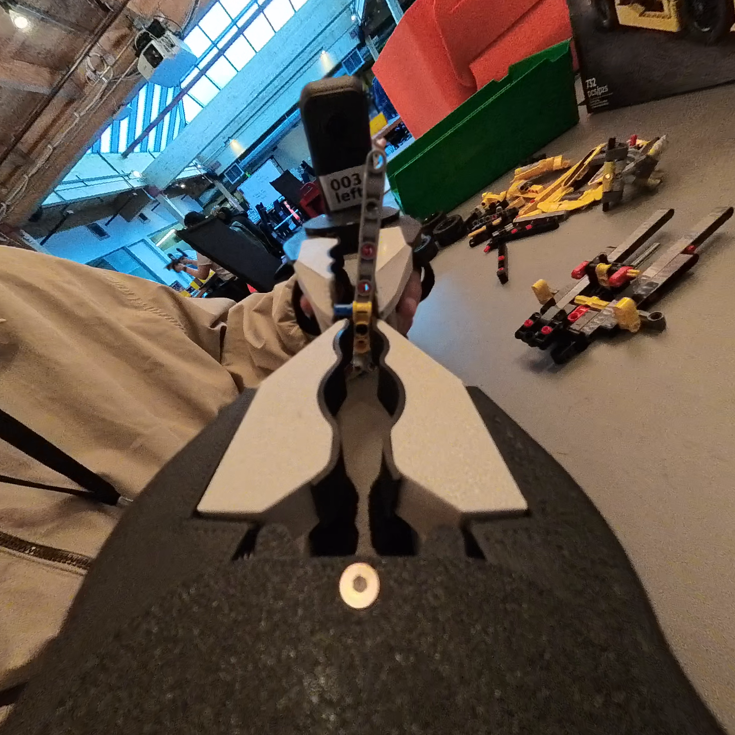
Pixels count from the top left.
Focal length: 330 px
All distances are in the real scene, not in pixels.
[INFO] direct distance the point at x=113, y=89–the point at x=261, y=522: 563.4 cm.
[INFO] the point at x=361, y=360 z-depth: 14.5 cm.
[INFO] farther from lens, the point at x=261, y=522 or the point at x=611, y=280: The point at x=611, y=280.
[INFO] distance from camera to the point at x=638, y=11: 34.7 cm.
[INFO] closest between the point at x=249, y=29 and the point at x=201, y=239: The point at x=201, y=239.
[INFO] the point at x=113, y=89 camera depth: 365.6 cm.
